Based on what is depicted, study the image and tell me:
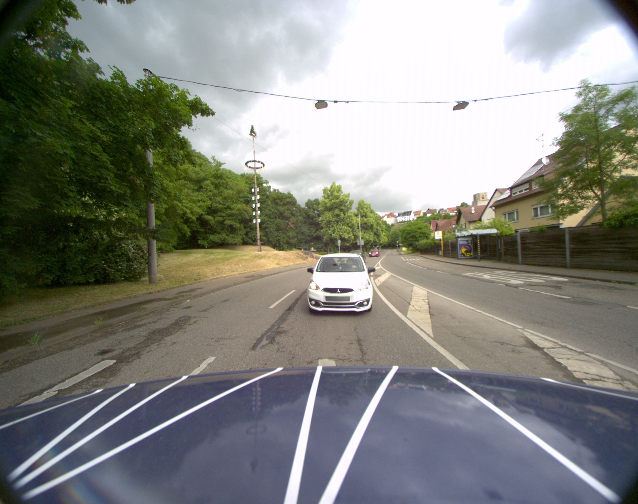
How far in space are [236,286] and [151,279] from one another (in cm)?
360

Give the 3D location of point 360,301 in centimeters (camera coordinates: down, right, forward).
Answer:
(107, 94, 515)

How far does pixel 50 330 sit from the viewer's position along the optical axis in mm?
5117

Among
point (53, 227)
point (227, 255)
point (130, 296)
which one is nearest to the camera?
point (53, 227)

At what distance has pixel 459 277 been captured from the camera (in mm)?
12509

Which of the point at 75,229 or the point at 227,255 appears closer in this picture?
the point at 75,229

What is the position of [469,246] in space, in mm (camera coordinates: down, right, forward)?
(-786, 14845, 22353)

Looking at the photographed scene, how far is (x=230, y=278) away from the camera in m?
14.1

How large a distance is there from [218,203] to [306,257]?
59.1ft

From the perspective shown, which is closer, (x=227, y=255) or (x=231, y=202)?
(x=227, y=255)

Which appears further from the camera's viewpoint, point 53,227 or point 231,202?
point 231,202

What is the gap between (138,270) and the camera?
35.9 ft

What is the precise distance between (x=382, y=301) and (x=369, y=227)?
5341cm

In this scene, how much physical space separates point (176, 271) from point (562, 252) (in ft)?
71.9

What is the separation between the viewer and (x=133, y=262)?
10810mm

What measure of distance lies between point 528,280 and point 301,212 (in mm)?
56195

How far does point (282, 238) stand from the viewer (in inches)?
2372

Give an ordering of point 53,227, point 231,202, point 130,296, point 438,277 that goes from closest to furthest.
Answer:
point 53,227, point 130,296, point 438,277, point 231,202

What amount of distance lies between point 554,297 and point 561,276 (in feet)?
12.9

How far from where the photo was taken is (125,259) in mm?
10499

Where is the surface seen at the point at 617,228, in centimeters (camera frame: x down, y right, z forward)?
(-104, 1215, 917)

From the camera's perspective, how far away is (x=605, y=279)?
861 centimetres

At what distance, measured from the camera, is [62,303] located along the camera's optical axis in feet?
23.7
